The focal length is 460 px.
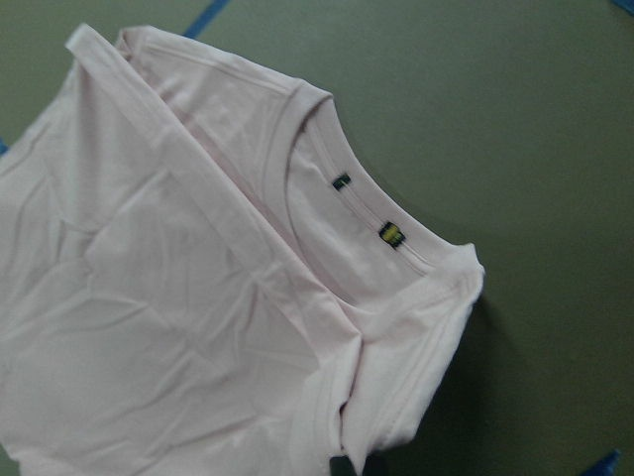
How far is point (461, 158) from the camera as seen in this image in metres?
0.295

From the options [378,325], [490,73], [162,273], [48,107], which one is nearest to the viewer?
[378,325]

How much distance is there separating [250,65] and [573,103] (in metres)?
0.214

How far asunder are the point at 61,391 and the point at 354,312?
0.773ft

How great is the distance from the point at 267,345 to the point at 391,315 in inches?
3.56

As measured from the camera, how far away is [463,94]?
29.5 cm

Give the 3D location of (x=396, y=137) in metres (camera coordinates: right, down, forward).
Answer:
(0.052, -0.066, 0.304)

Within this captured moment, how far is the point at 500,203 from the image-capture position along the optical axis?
0.289m

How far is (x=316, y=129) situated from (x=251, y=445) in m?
0.216

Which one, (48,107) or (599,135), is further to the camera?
(48,107)

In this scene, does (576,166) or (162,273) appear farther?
(162,273)

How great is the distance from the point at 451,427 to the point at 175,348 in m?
0.195

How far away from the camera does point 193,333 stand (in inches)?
12.81

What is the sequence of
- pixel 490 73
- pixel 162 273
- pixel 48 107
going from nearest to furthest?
pixel 490 73 < pixel 162 273 < pixel 48 107

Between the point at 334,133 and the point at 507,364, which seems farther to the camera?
the point at 334,133

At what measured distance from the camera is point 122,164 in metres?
0.339

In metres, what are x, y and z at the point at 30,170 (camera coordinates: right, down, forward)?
(-0.227, -0.052, 0.361)

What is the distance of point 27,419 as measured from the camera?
35.0 centimetres

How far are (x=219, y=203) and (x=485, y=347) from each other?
199mm

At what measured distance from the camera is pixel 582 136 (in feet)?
0.914

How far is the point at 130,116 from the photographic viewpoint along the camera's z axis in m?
0.333

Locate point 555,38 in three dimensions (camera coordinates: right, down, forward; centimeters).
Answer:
(14.7, -12.3, 28.3)

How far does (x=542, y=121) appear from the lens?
28.4 centimetres
